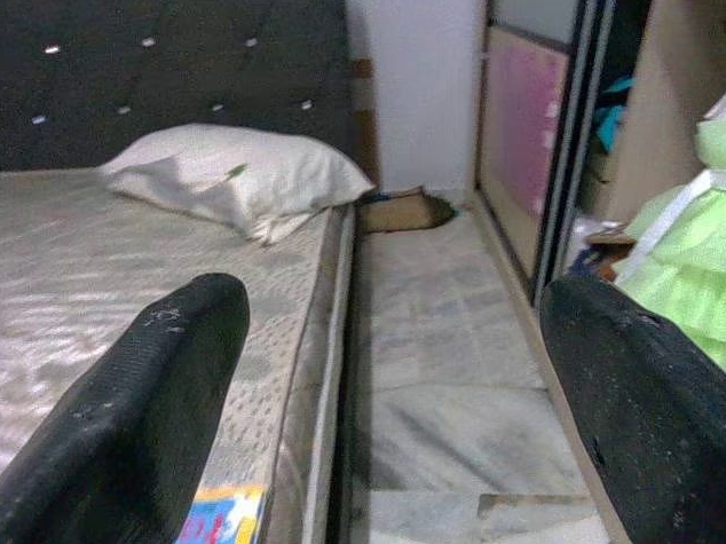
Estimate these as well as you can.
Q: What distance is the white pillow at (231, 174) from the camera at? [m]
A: around 0.943 m
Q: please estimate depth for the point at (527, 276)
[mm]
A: around 1288 mm
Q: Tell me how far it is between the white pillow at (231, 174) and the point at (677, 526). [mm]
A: around 960 mm
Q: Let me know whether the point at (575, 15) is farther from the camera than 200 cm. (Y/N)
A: N
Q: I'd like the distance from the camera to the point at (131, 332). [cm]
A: around 7.1 cm
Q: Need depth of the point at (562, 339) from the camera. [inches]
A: around 3.6 in
